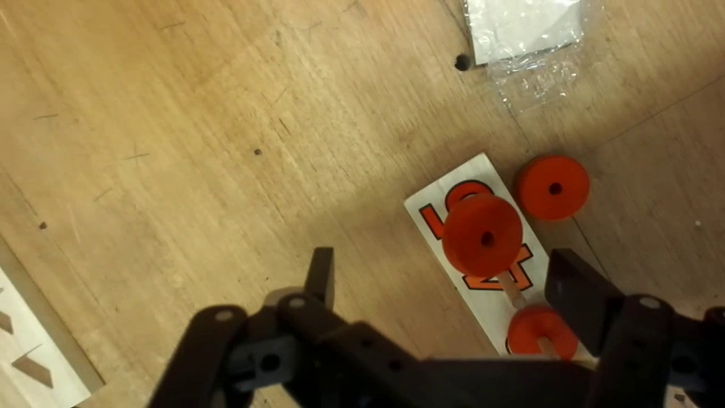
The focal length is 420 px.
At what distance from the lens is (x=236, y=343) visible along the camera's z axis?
4.00 inches

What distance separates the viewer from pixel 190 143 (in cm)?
26.5

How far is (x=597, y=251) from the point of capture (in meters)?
0.240

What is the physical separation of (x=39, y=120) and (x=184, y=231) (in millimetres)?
122

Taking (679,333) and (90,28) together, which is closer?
(679,333)

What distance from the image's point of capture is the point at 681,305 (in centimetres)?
23.9

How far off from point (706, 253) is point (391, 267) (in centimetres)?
17.7

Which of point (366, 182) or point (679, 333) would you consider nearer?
point (679, 333)

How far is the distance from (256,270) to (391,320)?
9.4 centimetres

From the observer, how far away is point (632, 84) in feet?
0.729

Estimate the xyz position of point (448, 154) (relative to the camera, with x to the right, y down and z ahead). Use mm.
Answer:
(49, -30, 243)

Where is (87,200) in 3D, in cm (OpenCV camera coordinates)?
(-18.8, -0.4, 28.3)

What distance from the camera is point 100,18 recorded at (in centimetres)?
25.9

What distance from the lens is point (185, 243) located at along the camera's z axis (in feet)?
0.912

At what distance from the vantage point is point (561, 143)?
23.3 centimetres

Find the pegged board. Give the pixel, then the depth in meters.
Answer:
(494, 306), 0.255 meters

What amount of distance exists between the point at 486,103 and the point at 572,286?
0.126 m

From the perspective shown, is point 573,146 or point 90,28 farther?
point 90,28
